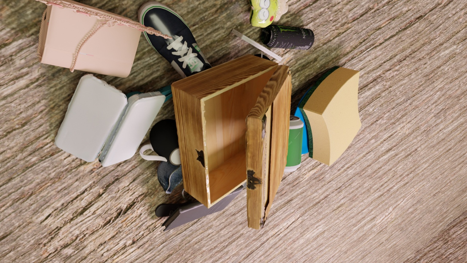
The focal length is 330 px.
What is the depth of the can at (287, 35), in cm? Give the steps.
Edge pixels: (260, 35), (314, 38)
Real size across the view ≈ 13.2 cm
Size in pixels = √((314 - 260)² + (38 - 35)²) = 54 px
Depth = focal length · real size / size in pixels = 330 · 13.2 / 54 = 80.7 cm
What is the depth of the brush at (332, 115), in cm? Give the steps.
Edge pixels: (326, 71), (330, 165)
Real size across the view ≈ 27.8 cm
Size in pixels = √((330 - 326)² + (165 - 71)²) = 94 px
Depth = focal length · real size / size in pixels = 330 · 27.8 / 94 = 97.6 cm
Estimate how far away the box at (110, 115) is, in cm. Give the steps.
Edge pixels: (54, 143), (165, 97)
Real size across the view ≈ 24.7 cm
Size in pixels = √((165 - 54)² + (143 - 97)²) = 120 px
Depth = focal length · real size / size in pixels = 330 · 24.7 / 120 = 67.9 cm
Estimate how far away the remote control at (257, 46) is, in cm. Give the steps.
Edge pixels: (232, 29), (281, 61)
Real size across the view ≈ 13.8 cm
Size in pixels = √((281 - 232)² + (61 - 29)²) = 59 px
Depth = focal length · real size / size in pixels = 330 · 13.8 / 59 = 77.2 cm
